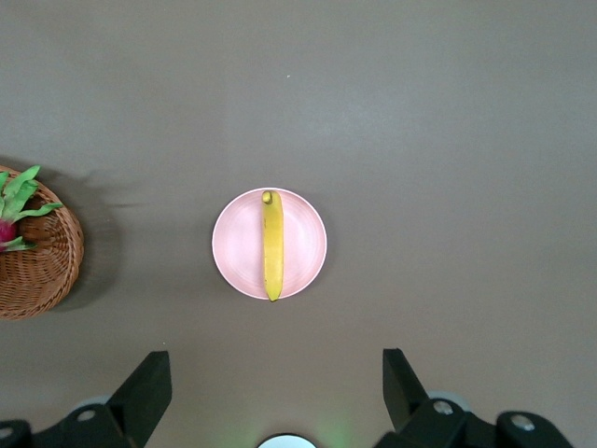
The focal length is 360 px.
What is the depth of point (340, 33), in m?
0.591
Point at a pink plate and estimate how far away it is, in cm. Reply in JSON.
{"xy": [237, 242], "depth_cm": 63.3}
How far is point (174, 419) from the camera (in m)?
0.691
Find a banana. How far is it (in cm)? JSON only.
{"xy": [270, 198], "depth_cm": 59.2}
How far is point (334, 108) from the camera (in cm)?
61.0
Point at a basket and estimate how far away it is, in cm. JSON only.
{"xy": [38, 275], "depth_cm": 61.7}
